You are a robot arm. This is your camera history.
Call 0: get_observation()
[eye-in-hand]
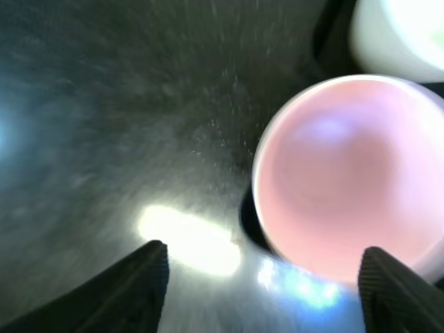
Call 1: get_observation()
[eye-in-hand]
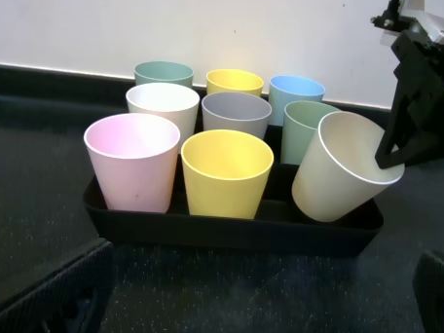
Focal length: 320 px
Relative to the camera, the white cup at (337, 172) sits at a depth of 24 cm.
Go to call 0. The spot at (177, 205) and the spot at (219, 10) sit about 13 cm from each other.
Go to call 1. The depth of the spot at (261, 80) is 47 cm.
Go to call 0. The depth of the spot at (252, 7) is 20 cm.
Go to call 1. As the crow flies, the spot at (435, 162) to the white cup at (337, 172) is 35 cm.
